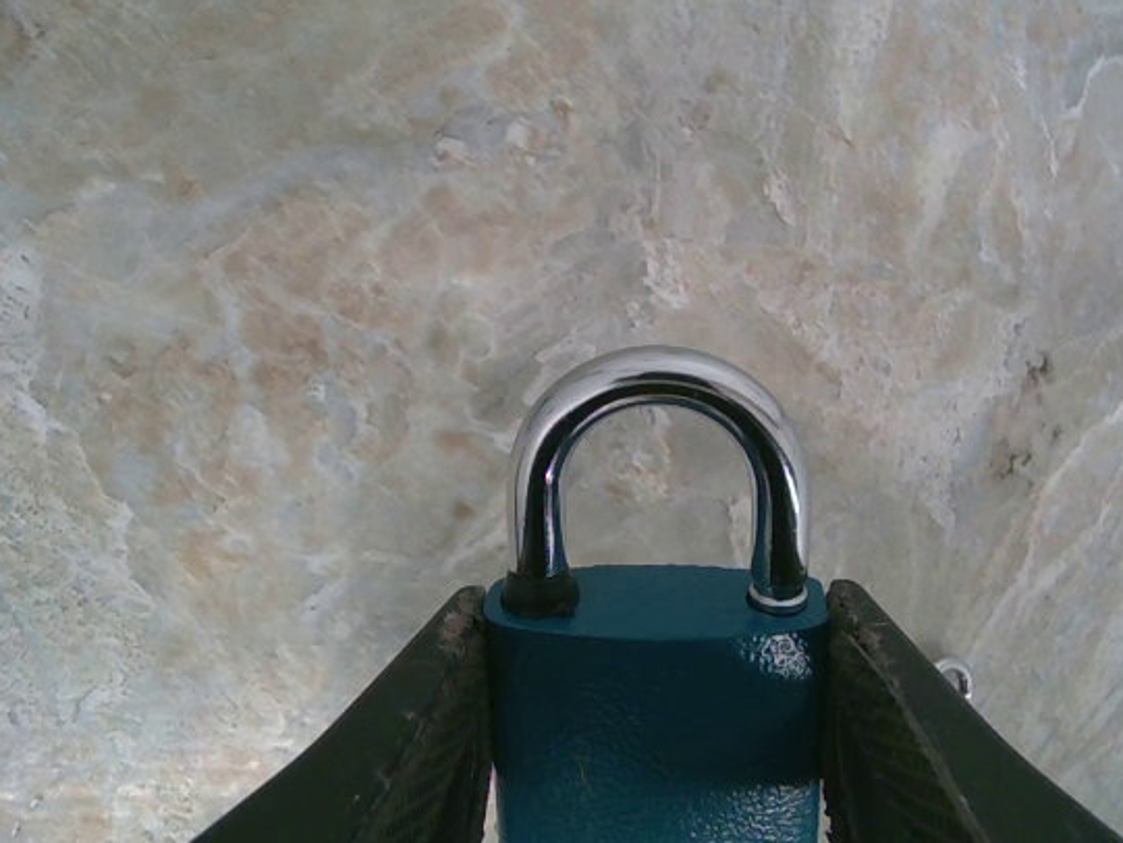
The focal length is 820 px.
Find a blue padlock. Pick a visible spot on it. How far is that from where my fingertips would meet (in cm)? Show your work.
Where the fingertips would meet: pixel (652, 630), depth ≈ 9.6 cm
Blue padlock: pixel (659, 688), depth ≈ 8.1 cm
Ahead = object depth - fingertip depth = 8.1 - 9.6 = -1.5 cm
Right of the fingertips ≈ 0.0 cm
Down from the fingertips ≈ 0.1 cm
Distance = sqrt(ahead^2 + right^2 + down^2) = sqrt((-1.5)^2 + 0.0^2 + 0.1^2) = 1.5 cm
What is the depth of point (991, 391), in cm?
26.6
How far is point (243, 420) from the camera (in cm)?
17.0
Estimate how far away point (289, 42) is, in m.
0.165
